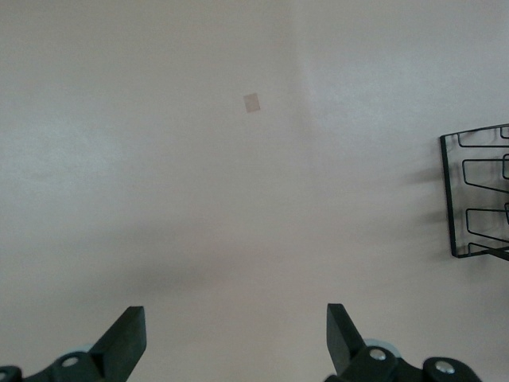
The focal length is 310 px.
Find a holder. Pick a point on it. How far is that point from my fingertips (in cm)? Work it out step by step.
Where the fingertips would meet: pixel (237, 311), depth ~ 16.4 cm
Holder: pixel (478, 192), depth ~ 55.4 cm
Forward = object depth - fingertip depth = 55.4 - 16.4 = 39.0 cm
Right of the fingertips ~ 41.2 cm
Down from the fingertips ~ -6.6 cm
Distance = sqrt(forward**2 + right**2 + down**2) = sqrt(39.0**2 + 41.2**2 + (-6.6)**2) = 57.1 cm
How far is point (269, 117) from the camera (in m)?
0.533
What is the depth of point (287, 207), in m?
0.550
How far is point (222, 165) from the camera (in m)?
0.540
